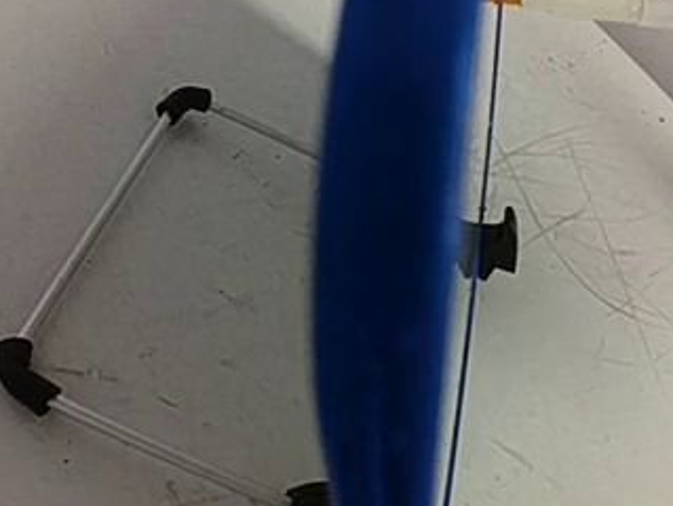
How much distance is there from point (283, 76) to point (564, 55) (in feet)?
1.00

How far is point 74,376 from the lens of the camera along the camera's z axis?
21.9 centimetres

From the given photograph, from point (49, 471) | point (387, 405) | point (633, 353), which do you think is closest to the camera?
point (387, 405)

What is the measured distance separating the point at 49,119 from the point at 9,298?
0.278 feet

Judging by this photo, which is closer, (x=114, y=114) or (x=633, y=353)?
(x=114, y=114)

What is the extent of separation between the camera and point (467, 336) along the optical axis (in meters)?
0.32

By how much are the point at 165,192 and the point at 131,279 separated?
0.149ft

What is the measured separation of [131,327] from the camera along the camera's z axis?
240mm

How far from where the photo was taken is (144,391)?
0.23 metres

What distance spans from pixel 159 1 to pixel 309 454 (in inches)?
9.46

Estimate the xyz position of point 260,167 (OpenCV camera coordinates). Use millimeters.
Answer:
(-34, -37, 314)

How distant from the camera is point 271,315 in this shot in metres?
0.27

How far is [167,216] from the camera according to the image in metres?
0.27

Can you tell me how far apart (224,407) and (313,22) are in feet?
0.82

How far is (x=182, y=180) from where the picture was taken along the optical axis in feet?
0.95

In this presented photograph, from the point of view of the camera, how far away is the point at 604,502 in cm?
29.5

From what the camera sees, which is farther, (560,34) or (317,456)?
(560,34)

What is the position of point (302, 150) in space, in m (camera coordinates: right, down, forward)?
(-0.016, -0.048, 0.333)

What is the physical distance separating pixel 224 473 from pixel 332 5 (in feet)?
0.99

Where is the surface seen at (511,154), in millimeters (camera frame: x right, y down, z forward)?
(106, -60, 425)

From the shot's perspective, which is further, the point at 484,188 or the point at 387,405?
the point at 484,188

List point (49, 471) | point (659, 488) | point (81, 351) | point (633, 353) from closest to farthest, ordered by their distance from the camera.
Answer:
point (49, 471), point (81, 351), point (659, 488), point (633, 353)

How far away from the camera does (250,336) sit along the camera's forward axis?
261 millimetres
